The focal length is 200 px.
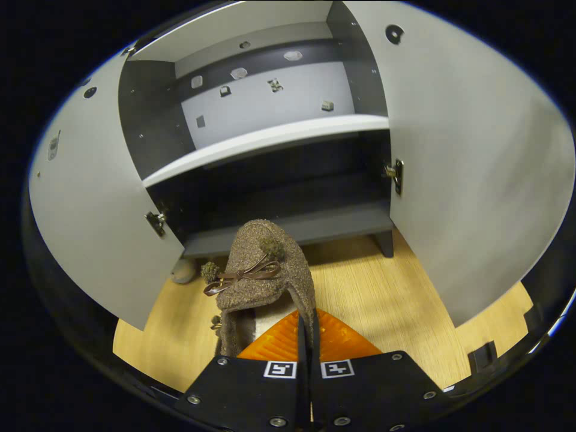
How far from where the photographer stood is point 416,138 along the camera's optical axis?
0.18 m

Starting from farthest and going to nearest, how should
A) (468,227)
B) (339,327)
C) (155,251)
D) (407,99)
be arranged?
(155,251) > (407,99) > (468,227) > (339,327)

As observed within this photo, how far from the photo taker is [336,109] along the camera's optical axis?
452 millimetres

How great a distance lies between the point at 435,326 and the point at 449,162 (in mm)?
349

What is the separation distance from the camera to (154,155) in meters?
0.37

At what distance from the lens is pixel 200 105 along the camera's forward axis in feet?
1.47

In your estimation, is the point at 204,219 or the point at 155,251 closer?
the point at 155,251

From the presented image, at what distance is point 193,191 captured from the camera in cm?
53.2

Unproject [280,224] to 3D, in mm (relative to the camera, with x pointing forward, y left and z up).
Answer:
(433, 17, -22)

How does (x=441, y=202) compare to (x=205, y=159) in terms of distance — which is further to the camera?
(x=205, y=159)

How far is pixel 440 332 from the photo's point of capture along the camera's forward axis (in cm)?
21.2

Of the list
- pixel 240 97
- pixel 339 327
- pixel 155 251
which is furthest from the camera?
pixel 240 97

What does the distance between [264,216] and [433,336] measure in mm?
501

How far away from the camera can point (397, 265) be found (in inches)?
15.56

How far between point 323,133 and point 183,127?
1.572 ft

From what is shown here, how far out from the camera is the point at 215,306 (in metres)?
0.41

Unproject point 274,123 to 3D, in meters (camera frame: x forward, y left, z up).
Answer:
(0.489, 0.044, 0.301)

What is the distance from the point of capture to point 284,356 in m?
0.07

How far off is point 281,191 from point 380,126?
389 millimetres

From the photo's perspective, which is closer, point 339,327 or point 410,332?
point 339,327

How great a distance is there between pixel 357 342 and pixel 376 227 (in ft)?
1.00

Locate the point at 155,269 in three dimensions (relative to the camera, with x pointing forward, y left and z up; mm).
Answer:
(317, 283, -124)

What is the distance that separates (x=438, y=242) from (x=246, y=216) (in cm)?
44.0
